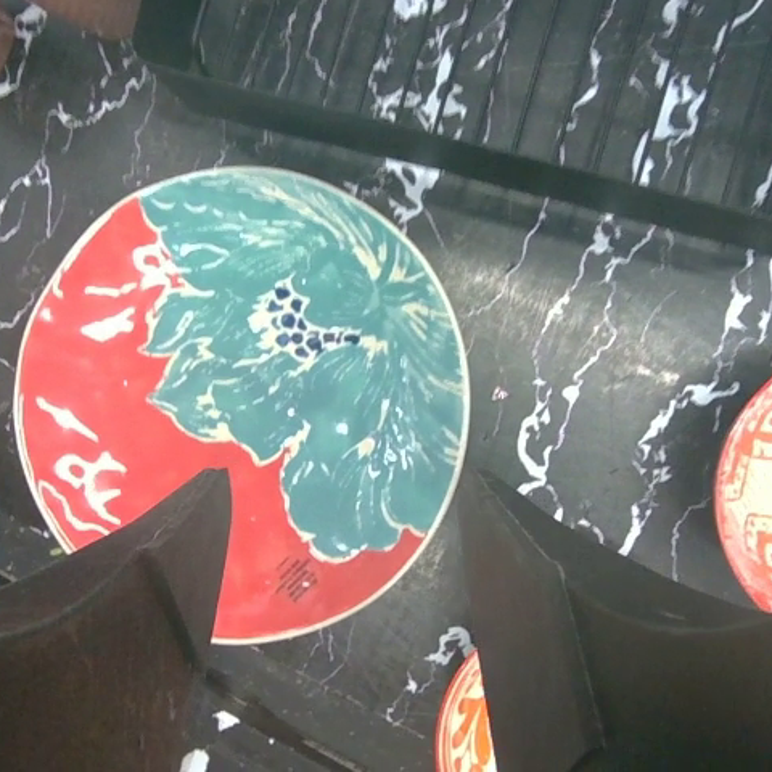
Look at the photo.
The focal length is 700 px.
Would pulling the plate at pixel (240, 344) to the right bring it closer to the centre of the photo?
yes

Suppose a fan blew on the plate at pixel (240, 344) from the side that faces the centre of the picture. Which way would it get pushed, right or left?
left

